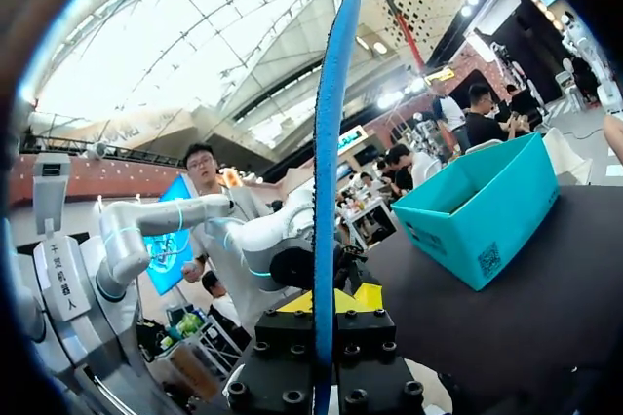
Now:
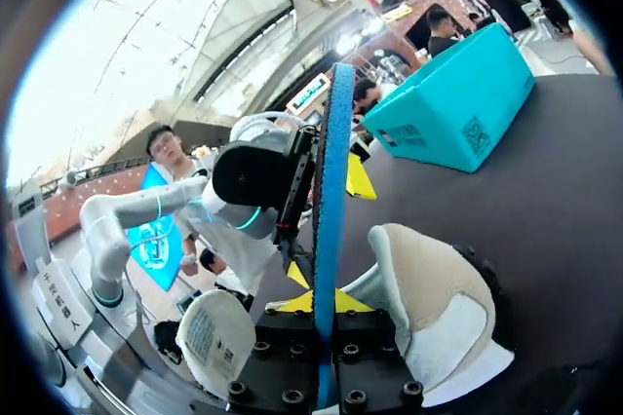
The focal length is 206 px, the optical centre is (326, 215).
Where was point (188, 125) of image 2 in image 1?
[223, 141]
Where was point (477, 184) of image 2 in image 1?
[477, 304]
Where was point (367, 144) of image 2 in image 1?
[389, 210]
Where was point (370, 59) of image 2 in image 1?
[408, 120]
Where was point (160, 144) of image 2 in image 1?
[198, 160]
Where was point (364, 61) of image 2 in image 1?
[401, 120]
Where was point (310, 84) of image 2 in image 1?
[346, 133]
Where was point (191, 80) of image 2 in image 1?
[236, 98]
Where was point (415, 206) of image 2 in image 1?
[422, 308]
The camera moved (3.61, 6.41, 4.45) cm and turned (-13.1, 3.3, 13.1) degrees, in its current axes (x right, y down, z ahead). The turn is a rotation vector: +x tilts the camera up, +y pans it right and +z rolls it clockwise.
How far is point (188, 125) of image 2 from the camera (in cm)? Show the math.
Match in image 1: (223, 141)
Lens distortion: too large to triangulate
Estimated depth ~ 444.4 cm
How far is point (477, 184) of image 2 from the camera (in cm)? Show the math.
Match in image 1: (477, 304)
Lens distortion: too large to triangulate
Estimated depth ~ 21.0 cm
